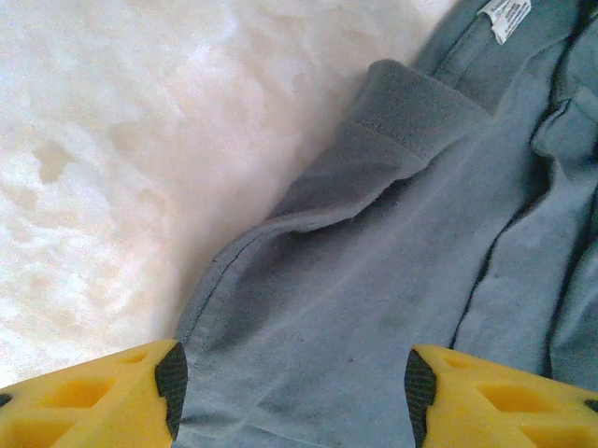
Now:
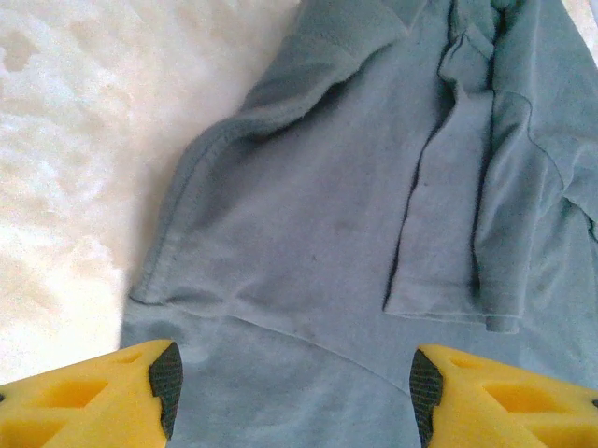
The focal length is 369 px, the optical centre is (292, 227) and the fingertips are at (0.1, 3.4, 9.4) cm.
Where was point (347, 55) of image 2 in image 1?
[412, 157]
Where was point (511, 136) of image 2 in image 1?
out of view
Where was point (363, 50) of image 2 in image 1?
[433, 151]
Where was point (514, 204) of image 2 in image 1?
out of view
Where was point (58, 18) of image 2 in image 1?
[96, 122]
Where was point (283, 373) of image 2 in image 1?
out of view
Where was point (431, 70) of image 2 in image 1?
[522, 140]
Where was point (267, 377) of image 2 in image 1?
out of view
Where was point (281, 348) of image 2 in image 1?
out of view
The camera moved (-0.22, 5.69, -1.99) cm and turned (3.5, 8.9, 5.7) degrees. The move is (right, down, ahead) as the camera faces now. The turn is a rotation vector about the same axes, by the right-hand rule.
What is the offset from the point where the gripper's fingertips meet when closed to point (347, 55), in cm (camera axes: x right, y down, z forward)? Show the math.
Same point in image 1: (412, 157)
Lens distortion: small
Corrected for the turn = (412, 157) rotated by (-3.5, -8.9, -5.7) degrees = (344, 174)
Parallax in y = 174 − 55 = 119 px
Pixels from centre = 174 − 227 = -53 px
Depth = (focal length × move down − pixels from centre × move ahead) / parallax = (369 × 5.69 − (-53) × (-1.99)) / 119 = (2099.61 − 105.47) / 119 = 1994.14 / 119 = 16.8 cm
Right of the camera = (x − centre x) × depth / focal length = (347 − 292) × 16.8 / 369 = 2.5 cm
Down from the camera = (y − centre y) × depth / focal length = (55 − 227) × 16.8 / 369 = -7.8 cm
Offset = (right, down, depth) − fingertips = (2.5, -7.8, 16.8) − (0.1, 3.4, 9.4) = (2.4, -11.2, 7.4) cm
Would the fingertips close on that exact spot? no
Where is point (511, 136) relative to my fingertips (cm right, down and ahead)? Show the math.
Same point in image 1: out of view, so can't triangulate
Estimated depth ≈ 25.7 cm
Right of the camera ≈ 15.4 cm
Down from the camera ≈ -6.4 cm
Offset = (right, down, depth) − fingertips = (15.4, -6.4, 25.7) − (0.1, 3.4, 9.4) = (15.3, -9.8, 16.3) cm
Would the fingertips close on that exact spot? no
